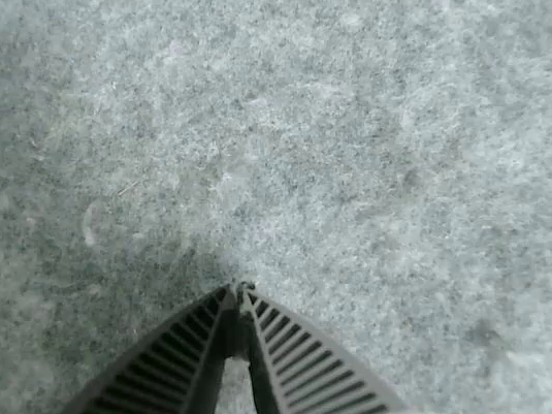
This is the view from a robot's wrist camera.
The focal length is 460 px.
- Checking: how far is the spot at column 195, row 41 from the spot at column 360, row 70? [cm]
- 5.3 cm.
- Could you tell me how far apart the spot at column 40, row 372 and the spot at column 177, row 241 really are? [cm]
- 5.8 cm.
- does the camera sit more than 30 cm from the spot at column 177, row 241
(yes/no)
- No.
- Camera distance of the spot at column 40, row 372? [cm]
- 14.1 cm.
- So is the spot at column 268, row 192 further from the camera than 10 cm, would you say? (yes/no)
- Yes.
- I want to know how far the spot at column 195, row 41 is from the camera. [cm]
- 14.9 cm.
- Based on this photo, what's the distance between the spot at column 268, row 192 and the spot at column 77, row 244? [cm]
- 6.2 cm.
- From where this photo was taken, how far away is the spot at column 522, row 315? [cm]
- 13.5 cm.
